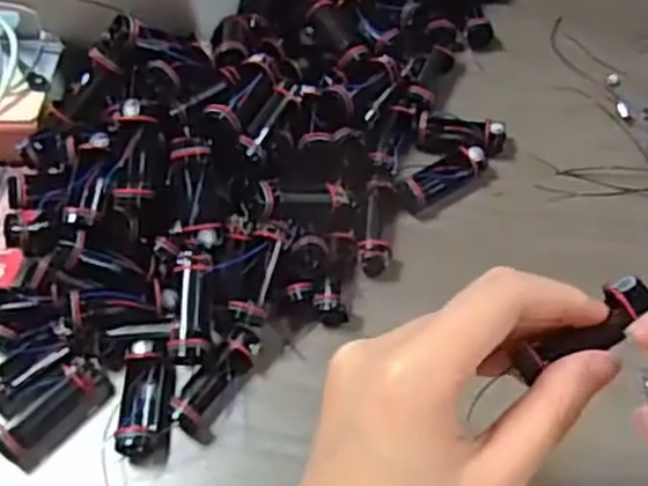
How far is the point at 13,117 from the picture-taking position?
0.446 meters

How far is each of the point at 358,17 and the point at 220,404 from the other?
0.223m

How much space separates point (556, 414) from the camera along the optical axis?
0.808ft

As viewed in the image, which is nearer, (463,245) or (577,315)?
(577,315)

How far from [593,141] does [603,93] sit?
3.4 centimetres

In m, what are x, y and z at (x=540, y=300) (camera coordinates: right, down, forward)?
(0.064, 0.017, 0.245)

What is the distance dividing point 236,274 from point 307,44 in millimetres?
148

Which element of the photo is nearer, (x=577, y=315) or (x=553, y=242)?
(x=577, y=315)

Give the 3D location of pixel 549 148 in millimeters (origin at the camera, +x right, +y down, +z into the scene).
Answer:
(121, -50, 438)

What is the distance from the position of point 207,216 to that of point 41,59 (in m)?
0.136

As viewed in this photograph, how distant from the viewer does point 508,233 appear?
0.412 meters

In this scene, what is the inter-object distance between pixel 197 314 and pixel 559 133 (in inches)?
8.38

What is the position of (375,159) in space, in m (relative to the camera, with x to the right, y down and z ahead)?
(0.027, -0.043, 0.427)

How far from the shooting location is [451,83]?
46.9cm

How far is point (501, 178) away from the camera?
17.01 inches

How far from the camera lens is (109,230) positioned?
0.406m

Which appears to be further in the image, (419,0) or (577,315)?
(419,0)

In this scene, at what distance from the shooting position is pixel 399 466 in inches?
9.07

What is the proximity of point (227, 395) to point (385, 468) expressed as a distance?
0.164m

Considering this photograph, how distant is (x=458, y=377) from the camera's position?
0.774 feet

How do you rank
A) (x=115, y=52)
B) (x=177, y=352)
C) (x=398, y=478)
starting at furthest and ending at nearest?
(x=115, y=52) > (x=177, y=352) > (x=398, y=478)

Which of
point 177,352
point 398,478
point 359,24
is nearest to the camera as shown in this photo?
point 398,478

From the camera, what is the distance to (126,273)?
1.331 feet
